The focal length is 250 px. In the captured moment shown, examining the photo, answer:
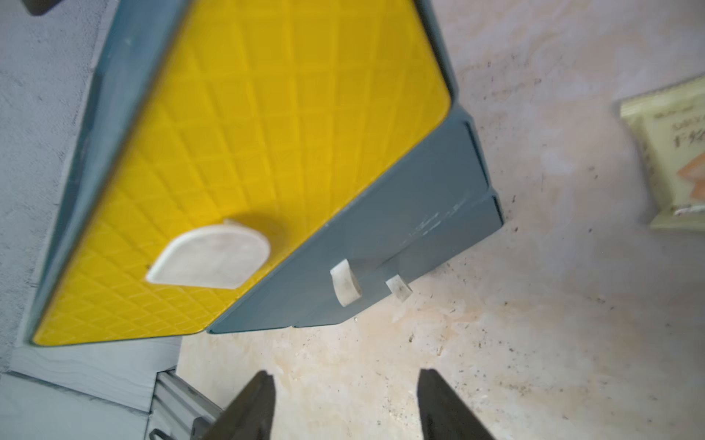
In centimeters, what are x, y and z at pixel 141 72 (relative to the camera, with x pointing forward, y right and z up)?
(4.7, -3.9, 2.8)

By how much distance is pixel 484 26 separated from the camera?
247 millimetres

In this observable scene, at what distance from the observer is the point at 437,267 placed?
0.227 meters

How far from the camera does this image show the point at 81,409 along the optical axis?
47.0 cm

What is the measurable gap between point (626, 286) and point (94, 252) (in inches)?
10.46

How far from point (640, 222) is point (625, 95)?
3.37 inches

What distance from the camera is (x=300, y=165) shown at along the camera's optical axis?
0.075 m

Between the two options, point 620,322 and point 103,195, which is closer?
point 103,195

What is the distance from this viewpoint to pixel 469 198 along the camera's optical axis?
141 mm

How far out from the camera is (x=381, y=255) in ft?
0.530

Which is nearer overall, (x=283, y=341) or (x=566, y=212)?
(x=566, y=212)

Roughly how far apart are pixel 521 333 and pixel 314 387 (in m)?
0.219

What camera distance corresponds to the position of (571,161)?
0.184 m

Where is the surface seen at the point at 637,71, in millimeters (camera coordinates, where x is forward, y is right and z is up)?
(172, 202, 104)

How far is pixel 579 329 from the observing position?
0.163 meters

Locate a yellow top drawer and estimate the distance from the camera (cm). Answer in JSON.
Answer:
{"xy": [267, 152], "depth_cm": 6.7}

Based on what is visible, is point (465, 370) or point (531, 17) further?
point (531, 17)

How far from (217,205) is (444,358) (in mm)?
210
